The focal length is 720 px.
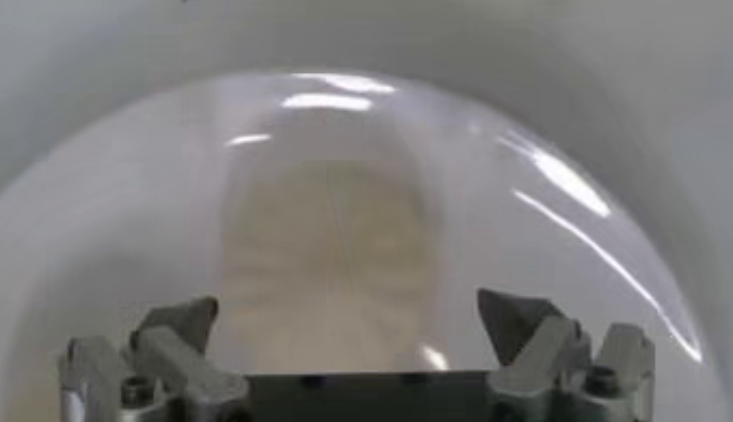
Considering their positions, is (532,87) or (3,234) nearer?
(3,234)

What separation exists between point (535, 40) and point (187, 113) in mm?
148

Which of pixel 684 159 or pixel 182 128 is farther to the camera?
pixel 684 159

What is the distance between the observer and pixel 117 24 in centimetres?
28.0

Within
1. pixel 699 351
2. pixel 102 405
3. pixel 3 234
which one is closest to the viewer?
pixel 102 405

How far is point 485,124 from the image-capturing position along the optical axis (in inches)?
11.27

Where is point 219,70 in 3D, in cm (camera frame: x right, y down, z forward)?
(-6.0, -5.7, 28.4)

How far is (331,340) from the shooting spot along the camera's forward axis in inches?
11.01

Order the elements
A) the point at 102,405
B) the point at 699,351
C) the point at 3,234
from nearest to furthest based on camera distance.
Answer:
the point at 102,405
the point at 3,234
the point at 699,351

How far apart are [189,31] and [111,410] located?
18.0cm

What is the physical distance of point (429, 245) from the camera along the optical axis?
28.4 centimetres

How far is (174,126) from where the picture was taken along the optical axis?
269mm

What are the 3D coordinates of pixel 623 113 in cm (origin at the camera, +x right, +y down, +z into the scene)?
(10.9, -4.2, 30.7)

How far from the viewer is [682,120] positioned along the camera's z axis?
31.1cm

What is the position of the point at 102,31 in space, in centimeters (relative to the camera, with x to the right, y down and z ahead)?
(-10.6, -7.2, 27.9)

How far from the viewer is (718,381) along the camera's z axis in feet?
0.972

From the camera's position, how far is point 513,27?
302 mm

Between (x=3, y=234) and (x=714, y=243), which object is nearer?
(x=3, y=234)

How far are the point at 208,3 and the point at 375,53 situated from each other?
0.071 metres

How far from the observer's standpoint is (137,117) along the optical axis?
0.871 feet

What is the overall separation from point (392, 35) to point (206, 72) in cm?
7.8

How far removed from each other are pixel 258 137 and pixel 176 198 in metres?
0.039

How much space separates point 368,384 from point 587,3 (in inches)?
8.48
